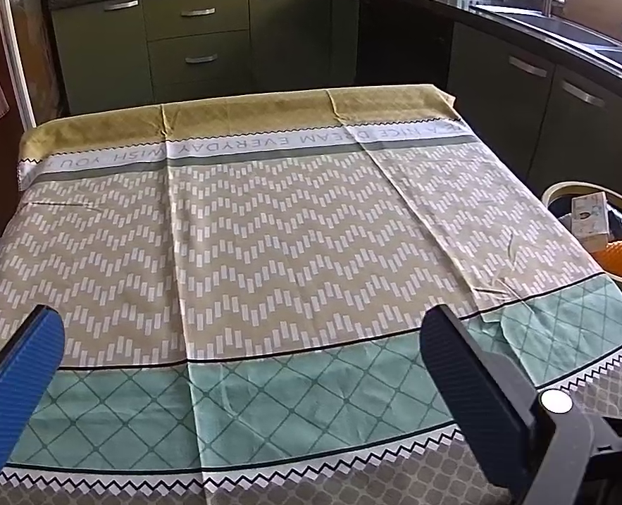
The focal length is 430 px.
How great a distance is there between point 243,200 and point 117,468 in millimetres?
293

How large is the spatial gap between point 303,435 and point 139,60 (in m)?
1.822

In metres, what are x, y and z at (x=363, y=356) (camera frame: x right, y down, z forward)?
(0.039, 0.076, 0.309)

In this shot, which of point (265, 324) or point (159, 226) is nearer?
point (265, 324)

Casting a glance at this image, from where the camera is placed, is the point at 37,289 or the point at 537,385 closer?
the point at 537,385

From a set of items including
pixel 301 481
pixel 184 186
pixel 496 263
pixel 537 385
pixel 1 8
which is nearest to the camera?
pixel 301 481

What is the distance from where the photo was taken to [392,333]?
32.6cm

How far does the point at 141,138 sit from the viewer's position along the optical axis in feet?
1.761

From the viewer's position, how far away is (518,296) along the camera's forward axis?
1.167 ft

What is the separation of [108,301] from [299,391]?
0.172 meters

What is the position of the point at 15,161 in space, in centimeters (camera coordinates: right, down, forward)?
(-98.5, -28.1, 118.5)

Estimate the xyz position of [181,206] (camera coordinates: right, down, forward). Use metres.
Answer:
(-0.132, -0.046, 0.428)

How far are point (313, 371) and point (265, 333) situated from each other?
0.049 meters

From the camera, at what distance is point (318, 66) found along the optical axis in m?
1.976

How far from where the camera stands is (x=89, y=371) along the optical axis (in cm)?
27.7

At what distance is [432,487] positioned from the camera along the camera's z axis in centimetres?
23.4

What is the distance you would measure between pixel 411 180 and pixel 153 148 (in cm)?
32.2

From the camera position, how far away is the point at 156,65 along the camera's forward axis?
168.6 centimetres

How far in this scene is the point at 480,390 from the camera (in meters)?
0.085

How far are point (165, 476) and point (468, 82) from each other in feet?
4.061

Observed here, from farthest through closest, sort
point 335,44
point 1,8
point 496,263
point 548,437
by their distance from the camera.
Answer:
point 335,44 → point 1,8 → point 496,263 → point 548,437

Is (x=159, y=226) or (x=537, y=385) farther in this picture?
(x=159, y=226)

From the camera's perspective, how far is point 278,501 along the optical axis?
226 millimetres
